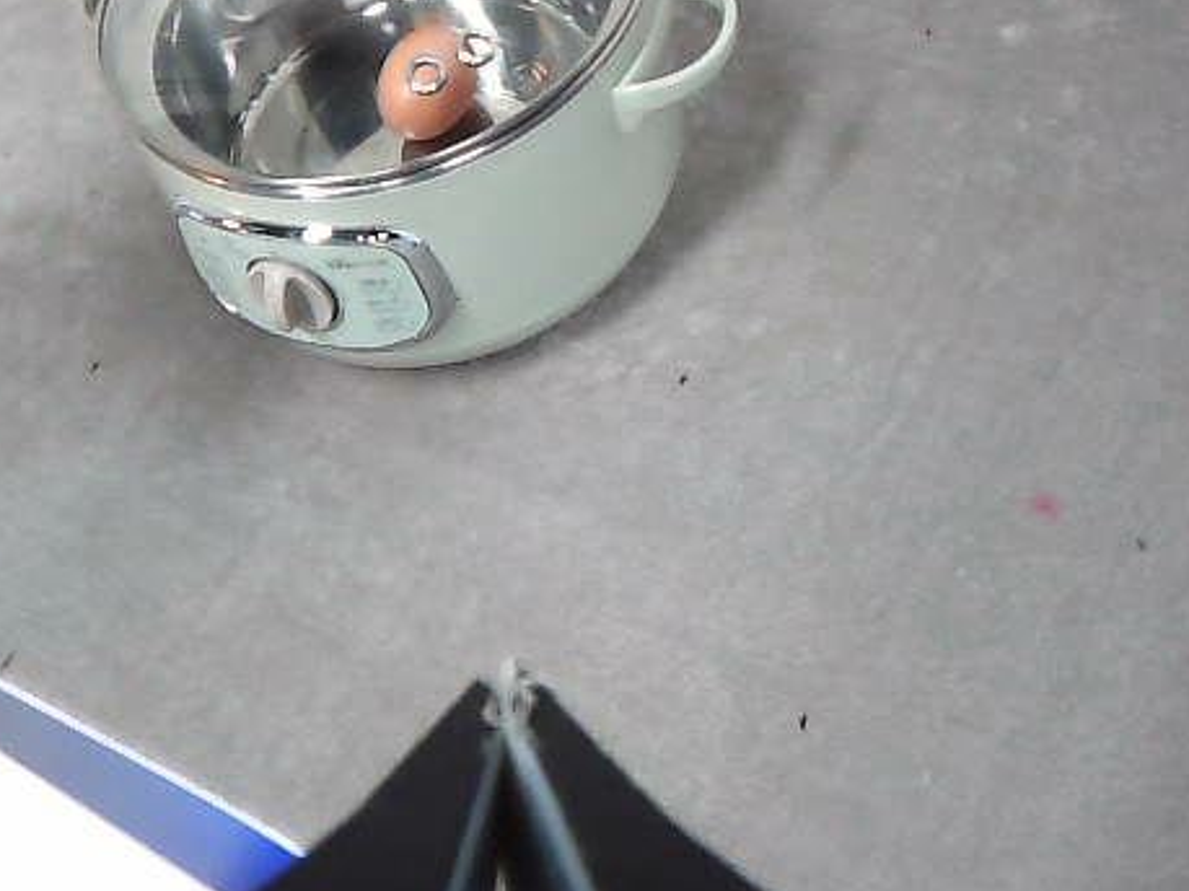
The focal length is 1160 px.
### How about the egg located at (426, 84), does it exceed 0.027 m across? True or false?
True

